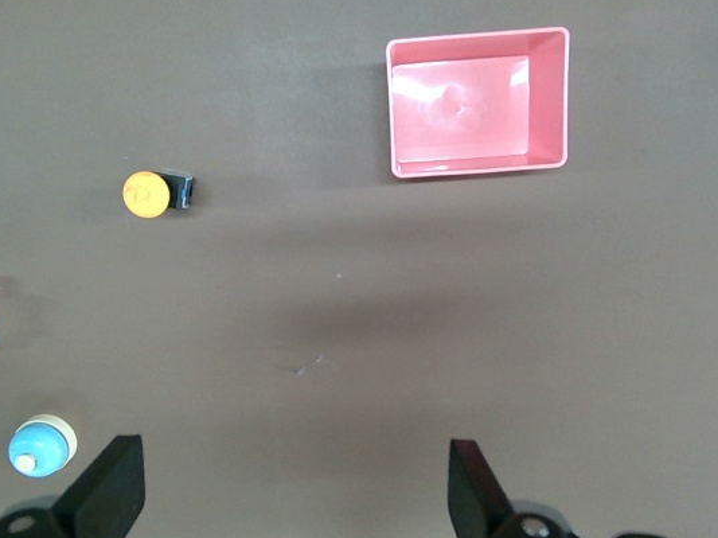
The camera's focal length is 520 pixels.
(1) How wide does the hand have to open to take the yellow button?
Solution: It's about 1.5 inches across.
(2) Can you estimate how far the yellow button at (145,190) is from the pink box at (476,100)?
Solution: Roughly 12.1 inches in a straight line.
(3) In this picture, how far from the camera is the yellow button?
Solution: Close to 17.0 inches.
